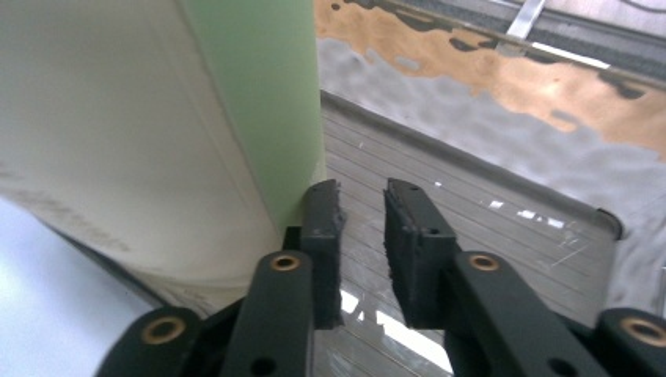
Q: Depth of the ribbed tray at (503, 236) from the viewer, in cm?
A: Approx. 17.5 cm.
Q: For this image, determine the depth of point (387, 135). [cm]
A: Approx. 20.8 cm.
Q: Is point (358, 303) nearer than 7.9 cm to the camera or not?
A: No.
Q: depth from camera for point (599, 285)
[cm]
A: Approx. 16.1 cm.
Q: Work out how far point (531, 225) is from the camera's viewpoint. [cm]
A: Approx. 17.7 cm.
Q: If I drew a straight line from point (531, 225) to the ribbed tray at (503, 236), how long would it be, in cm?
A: Approx. 1.7 cm.
